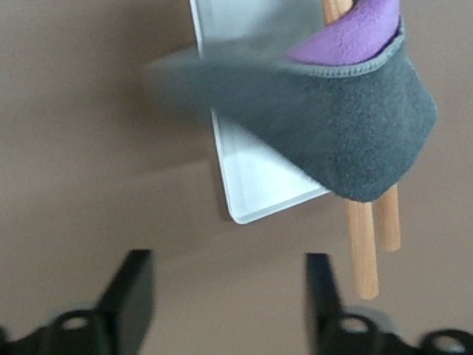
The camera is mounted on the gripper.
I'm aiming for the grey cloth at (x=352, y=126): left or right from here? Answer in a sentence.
To line up with the grey cloth at (x=352, y=126), the gripper must shift right.
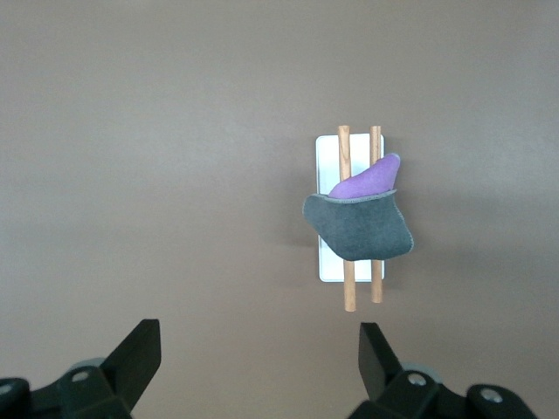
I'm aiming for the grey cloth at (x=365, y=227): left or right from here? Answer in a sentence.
To line up with the grey cloth at (x=365, y=227), the gripper must shift right.
